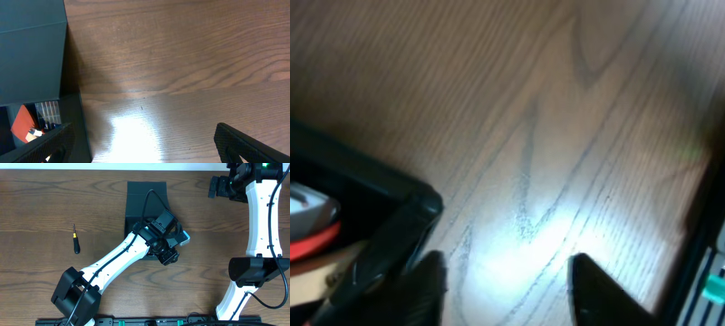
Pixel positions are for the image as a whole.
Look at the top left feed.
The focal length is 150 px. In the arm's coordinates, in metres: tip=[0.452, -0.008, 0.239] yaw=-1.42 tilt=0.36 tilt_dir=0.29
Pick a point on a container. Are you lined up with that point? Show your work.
Container: at (31, 50)
Spot straight below the gripper: (149, 88)
Gap right in the picture ≈ -0.258 m
Gap up in the picture ≈ 0.083 m
Picture right, in the arm's axes = (cos(yaw), sin(yaw)) = (cos(-1.42), sin(-1.42)) = (0.150, -0.989)
Picture up, in the arm's axes = (-sin(yaw), cos(yaw)) = (0.989, 0.150)
Move = gap right × picture right + gap up × picture up = -0.258 × (0.150, -0.989) + 0.083 × (0.989, 0.150) = (0.043, 0.268) m
New position = tip + move = (0.452, -0.008) + (0.043, 0.268) = (0.495, 0.260) m
Distance to move = √(0.043² + 0.268²) = 0.271 m
Lined up (within 0.02 m)? 0.271 ≥ 0.02, so no
